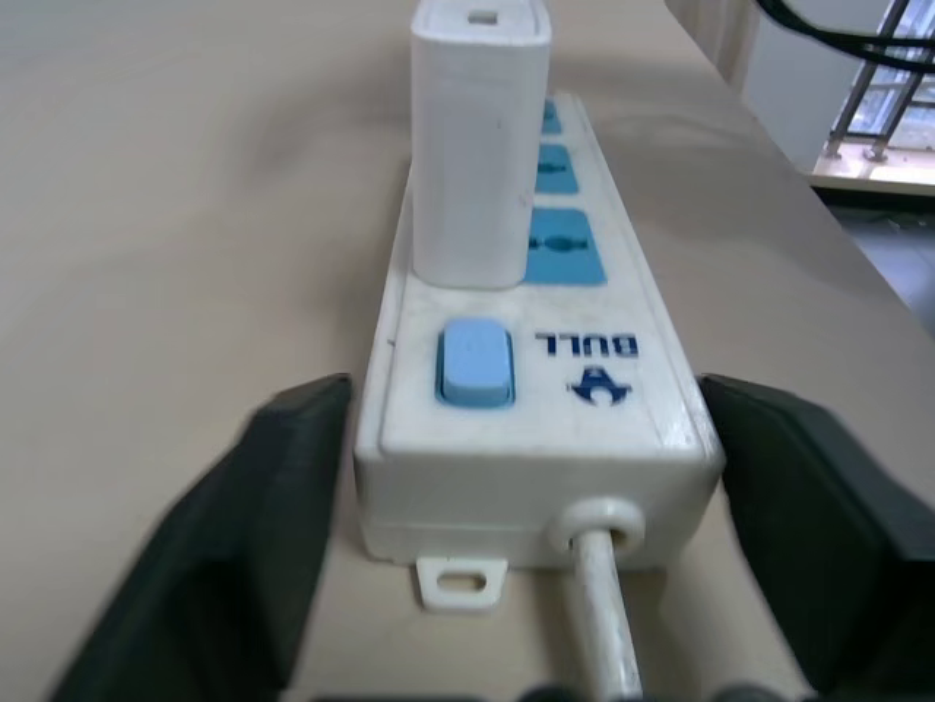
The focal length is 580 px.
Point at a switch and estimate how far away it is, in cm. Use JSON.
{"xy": [475, 363], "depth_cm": 9.6}
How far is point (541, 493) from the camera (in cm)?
9.2
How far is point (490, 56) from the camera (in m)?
0.090
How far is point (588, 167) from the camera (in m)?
0.164
